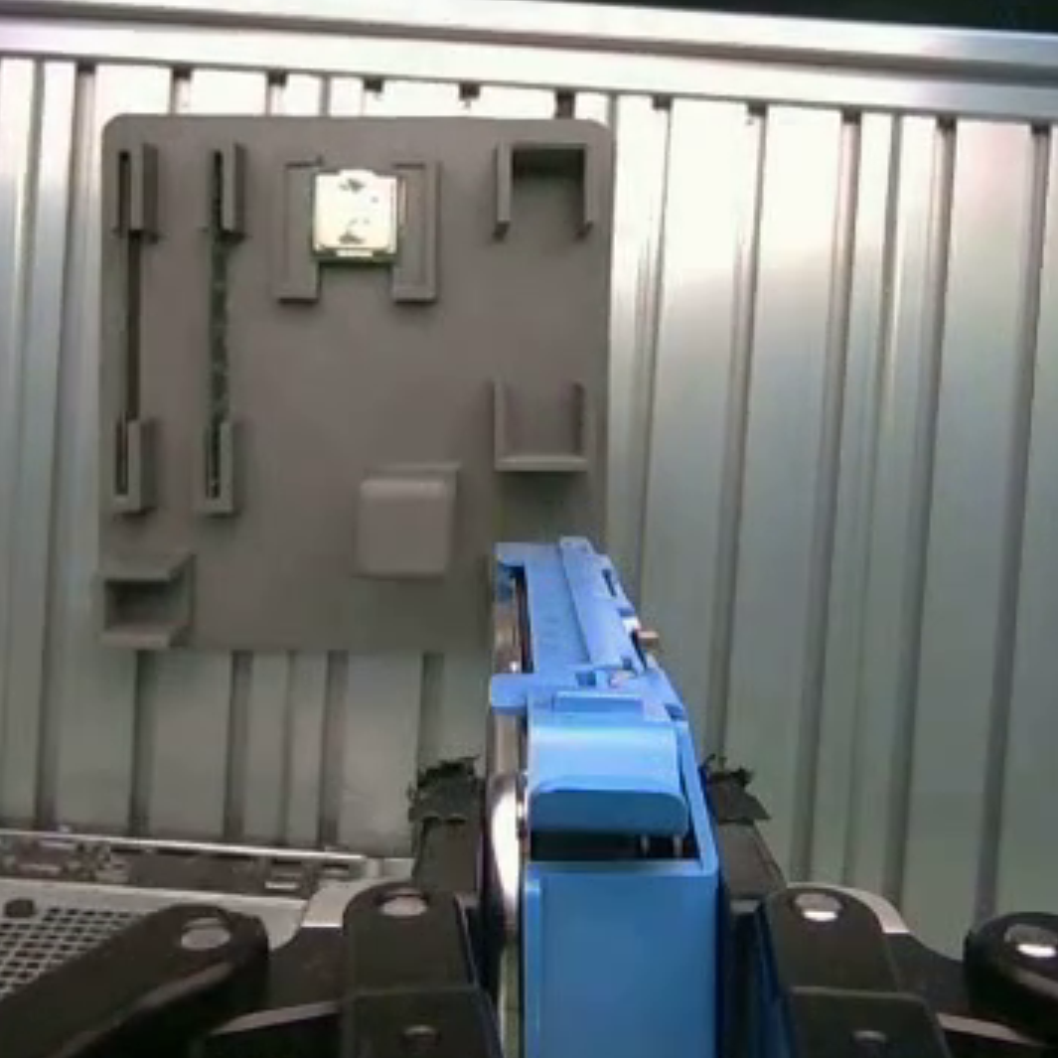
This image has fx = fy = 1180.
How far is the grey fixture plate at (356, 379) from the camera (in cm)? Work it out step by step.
True size ≈ 21.8 cm
Edge pixels: (348, 654), (358, 118)
Size in the image = √((358 - 348)² + (654 - 118)²) = 536 px
Distance = focal length · true size / size in the image = 1180 · 21.8 / 536 = 48.0 cm
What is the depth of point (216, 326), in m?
0.471
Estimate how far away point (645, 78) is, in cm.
48.8
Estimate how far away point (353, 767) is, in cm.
48.9
